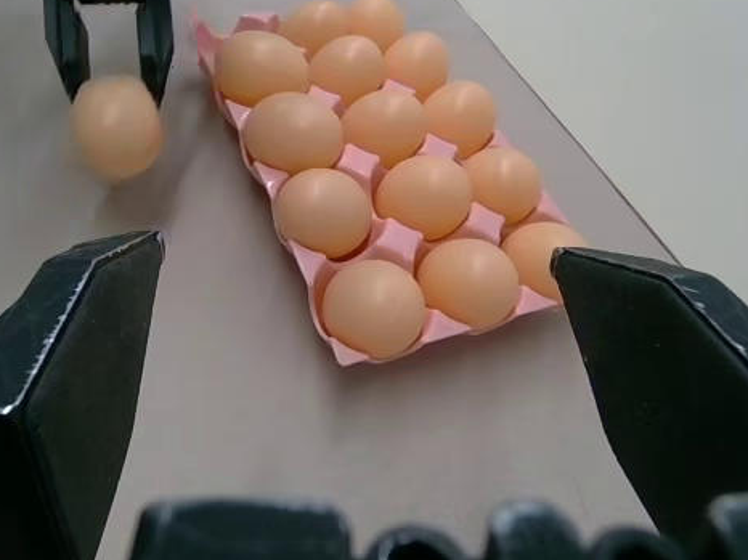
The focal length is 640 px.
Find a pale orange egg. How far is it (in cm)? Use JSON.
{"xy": [117, 124], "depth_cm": 26.6}
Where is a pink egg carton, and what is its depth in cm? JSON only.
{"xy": [392, 243], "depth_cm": 26.7}
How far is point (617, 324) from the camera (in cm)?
8.4
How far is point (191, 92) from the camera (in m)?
0.360
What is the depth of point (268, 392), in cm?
24.5
